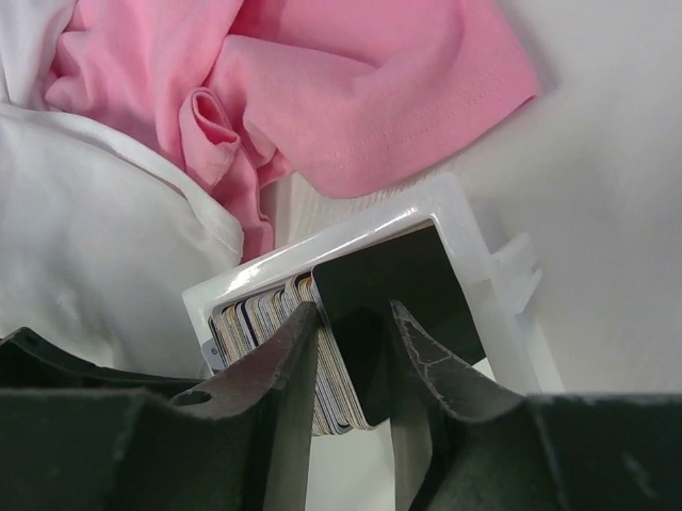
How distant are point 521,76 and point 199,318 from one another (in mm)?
157

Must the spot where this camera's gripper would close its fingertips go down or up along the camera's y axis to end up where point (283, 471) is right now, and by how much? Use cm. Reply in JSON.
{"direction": "down", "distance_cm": 1.9}

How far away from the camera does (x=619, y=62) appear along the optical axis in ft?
0.544

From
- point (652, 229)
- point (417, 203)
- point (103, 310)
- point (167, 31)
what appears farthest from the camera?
point (103, 310)

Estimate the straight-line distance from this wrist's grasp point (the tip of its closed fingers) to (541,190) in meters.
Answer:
0.098

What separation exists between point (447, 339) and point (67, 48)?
0.886ft

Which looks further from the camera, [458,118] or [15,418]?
[458,118]

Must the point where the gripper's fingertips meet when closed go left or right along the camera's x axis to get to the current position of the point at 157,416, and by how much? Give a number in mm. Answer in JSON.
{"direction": "left", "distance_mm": 18}

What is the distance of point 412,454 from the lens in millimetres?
78

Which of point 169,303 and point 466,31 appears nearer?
point 466,31

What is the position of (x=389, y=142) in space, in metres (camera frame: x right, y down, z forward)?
(0.020, -0.047, 0.192)

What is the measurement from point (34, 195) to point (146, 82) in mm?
81

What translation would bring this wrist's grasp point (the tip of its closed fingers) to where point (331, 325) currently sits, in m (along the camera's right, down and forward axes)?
(-0.006, 0.004, -0.009)

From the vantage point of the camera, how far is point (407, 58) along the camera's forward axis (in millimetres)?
188

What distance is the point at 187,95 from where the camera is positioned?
0.226 metres

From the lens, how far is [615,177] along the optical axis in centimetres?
17.2

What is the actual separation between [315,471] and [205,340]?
134 millimetres

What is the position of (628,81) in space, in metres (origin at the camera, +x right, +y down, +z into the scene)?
(0.106, -0.064, 0.165)

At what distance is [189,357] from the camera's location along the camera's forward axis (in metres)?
0.260

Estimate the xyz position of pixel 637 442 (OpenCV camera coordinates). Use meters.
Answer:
(0.020, 0.013, 0.031)

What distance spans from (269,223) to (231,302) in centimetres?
7.9

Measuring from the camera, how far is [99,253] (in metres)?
0.241

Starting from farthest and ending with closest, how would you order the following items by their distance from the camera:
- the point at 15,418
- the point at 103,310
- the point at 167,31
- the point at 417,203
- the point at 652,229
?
the point at 103,310, the point at 167,31, the point at 652,229, the point at 417,203, the point at 15,418

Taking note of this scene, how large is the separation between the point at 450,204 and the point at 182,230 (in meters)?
0.154

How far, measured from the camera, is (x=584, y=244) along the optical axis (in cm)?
18.1

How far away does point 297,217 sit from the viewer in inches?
9.73

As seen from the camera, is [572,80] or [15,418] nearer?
[15,418]
